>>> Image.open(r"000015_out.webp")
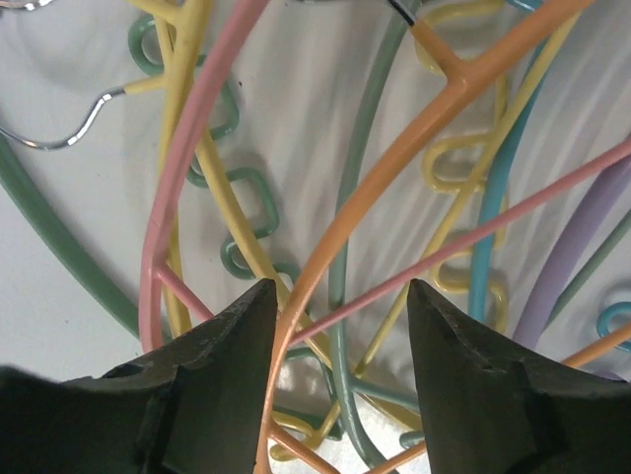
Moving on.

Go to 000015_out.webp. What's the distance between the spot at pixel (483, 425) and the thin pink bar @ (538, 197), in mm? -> 131 millimetres.
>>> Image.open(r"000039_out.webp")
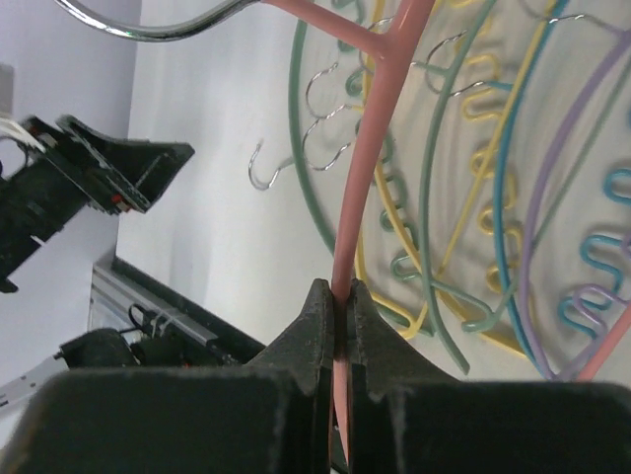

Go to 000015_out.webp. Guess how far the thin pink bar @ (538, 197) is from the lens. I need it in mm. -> 170 millimetres.
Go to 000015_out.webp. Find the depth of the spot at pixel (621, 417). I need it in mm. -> 38 millimetres.
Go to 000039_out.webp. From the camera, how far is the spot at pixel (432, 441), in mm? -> 30 millimetres.
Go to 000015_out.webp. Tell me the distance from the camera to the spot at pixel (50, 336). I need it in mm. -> 243 millimetres.
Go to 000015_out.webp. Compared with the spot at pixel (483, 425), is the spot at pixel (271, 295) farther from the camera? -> Yes.
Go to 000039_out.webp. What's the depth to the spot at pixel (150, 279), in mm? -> 711 millimetres.
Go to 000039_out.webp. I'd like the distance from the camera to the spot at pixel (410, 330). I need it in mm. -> 382 millimetres.
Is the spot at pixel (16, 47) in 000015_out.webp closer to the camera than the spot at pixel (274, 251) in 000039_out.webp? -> Yes.
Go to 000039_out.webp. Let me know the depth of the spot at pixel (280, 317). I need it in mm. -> 510 millimetres.
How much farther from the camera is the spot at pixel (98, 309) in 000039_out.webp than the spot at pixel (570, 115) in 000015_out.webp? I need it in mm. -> 671 millimetres.
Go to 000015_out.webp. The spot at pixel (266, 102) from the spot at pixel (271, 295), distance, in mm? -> 86 millimetres.
